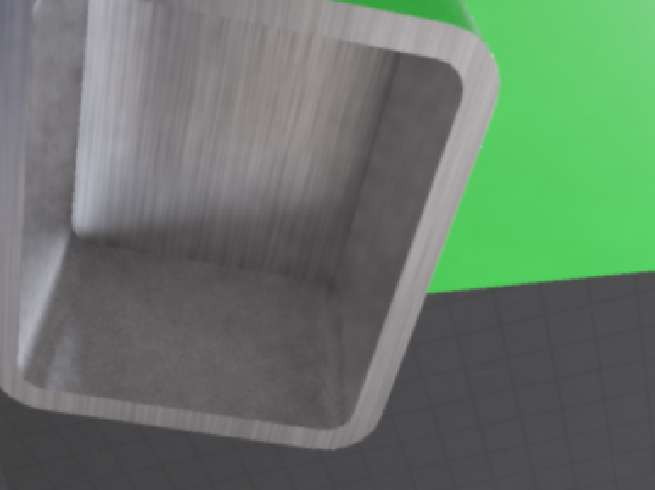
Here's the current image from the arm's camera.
> Is the camera closer to pixel x=419, y=197 than to the bin at x=223, y=160? Reply YES or NO.
YES.
> Is the camera closer to pixel x=576, y=414 than to pixel x=542, y=56? Reply YES or NO.
NO.
> Is the camera closer to pixel x=185, y=21 than to pixel x=146, y=224? Reply YES or NO.
YES.
> What's the distance between pixel x=185, y=21 and the bin at x=223, y=160? Round it. Reply in plain English.
Roughly 5 cm.
> What's the depth of pixel x=625, y=112 in this frame? Round it. Reply in plain English.
Estimated at 27 cm.
> Distance of pixel x=67, y=219 from camera < 40 cm? Reply YES or NO.
YES.
> Please compute the straight-line distance between pixel x=67, y=219 and pixel x=625, y=112. Round it. Reply in plain English.
roughly 18 cm
